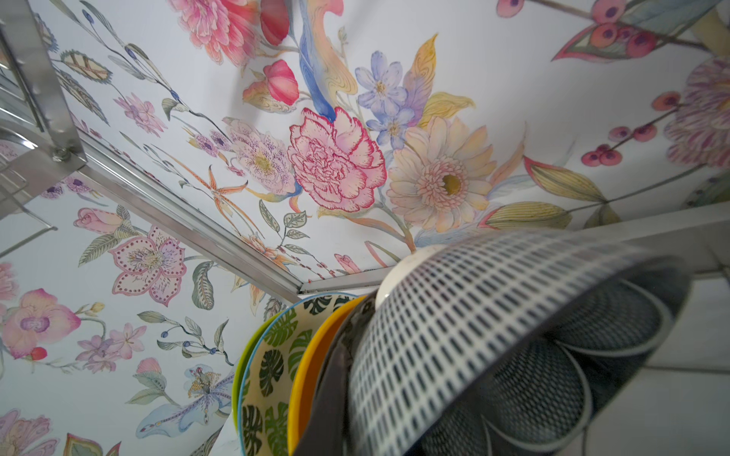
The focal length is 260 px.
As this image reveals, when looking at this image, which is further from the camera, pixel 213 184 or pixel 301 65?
pixel 213 184

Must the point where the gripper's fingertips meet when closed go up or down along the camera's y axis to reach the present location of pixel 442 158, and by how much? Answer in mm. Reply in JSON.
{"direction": "up", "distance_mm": 101}

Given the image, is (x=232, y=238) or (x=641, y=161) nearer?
(x=641, y=161)

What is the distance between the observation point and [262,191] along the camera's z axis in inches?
16.87

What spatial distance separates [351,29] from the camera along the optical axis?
19.2 cm

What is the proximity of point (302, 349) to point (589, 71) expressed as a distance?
0.254 m

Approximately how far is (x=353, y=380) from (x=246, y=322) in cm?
66.0

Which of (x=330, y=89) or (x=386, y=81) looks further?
(x=330, y=89)

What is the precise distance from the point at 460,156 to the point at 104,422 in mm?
733

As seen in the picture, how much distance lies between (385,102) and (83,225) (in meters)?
0.661

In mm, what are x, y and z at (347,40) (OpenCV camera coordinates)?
(-6, -129, 199)

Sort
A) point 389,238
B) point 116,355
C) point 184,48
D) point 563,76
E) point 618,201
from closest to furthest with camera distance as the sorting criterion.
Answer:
point 563,76
point 618,201
point 184,48
point 389,238
point 116,355

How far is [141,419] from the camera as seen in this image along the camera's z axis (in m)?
0.498

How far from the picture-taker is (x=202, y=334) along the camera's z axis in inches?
22.93

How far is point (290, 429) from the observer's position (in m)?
0.111

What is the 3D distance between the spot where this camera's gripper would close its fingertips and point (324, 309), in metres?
0.109

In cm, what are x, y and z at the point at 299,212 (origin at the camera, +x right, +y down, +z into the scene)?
(-9.3, -0.6, 42.7)

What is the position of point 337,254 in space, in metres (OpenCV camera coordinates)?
(-0.033, 0.067, 0.477)

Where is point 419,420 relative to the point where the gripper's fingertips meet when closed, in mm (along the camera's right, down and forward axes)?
(13, -15, -47)

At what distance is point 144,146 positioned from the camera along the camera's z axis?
478 millimetres

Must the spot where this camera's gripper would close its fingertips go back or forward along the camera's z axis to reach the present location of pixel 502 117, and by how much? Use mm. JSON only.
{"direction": "forward", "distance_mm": 97}

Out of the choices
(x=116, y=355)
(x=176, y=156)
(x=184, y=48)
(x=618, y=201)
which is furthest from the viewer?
(x=116, y=355)

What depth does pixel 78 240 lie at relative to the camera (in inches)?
20.07

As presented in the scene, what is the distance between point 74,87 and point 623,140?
70.8 cm

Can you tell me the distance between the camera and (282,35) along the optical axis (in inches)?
8.58

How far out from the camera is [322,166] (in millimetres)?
318

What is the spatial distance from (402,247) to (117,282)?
23.11 inches
